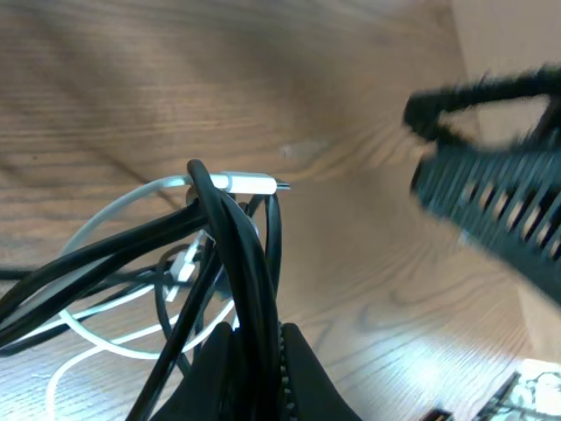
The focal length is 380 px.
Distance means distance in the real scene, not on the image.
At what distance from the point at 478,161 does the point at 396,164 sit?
512mm

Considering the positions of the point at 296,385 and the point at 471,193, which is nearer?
the point at 296,385

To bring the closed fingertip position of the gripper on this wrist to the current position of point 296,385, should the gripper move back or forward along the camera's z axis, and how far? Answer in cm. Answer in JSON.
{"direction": "back", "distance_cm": 3.0}

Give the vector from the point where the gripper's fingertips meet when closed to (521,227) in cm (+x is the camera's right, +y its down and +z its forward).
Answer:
(7.9, -2.9, 2.3)

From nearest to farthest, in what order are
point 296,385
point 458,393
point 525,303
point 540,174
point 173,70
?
point 296,385, point 540,174, point 173,70, point 458,393, point 525,303

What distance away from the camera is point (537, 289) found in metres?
0.122

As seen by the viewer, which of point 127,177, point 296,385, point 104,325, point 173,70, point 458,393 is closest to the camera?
point 296,385

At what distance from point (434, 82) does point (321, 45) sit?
28.9cm

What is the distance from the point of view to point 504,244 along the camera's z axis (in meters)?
0.122

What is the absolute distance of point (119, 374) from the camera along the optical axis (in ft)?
1.051

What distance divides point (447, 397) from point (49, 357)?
585mm

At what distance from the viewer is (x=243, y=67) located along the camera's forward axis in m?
0.445

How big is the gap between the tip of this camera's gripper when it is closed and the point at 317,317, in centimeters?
39.0

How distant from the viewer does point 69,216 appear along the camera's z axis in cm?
31.1

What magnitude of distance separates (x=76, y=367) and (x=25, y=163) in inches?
6.80

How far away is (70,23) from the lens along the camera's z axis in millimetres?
330

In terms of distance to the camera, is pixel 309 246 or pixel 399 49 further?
pixel 399 49

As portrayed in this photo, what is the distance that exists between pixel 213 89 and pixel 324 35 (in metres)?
0.218

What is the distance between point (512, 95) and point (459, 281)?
0.585m

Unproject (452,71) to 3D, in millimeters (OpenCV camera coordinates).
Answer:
(339, -274, 767)

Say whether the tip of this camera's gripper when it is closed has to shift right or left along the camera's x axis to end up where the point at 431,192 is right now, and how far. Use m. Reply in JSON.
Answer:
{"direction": "right", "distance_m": 0.054}

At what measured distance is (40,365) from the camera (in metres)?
0.285

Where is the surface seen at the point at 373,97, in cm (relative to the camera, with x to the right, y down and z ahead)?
(14.2, -17.4, 59.4)

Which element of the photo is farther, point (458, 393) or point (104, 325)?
point (458, 393)

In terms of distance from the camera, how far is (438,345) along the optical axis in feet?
2.032

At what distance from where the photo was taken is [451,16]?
0.794m

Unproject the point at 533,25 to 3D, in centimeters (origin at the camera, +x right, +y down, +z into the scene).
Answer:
(45.4, -33.3, 70.3)
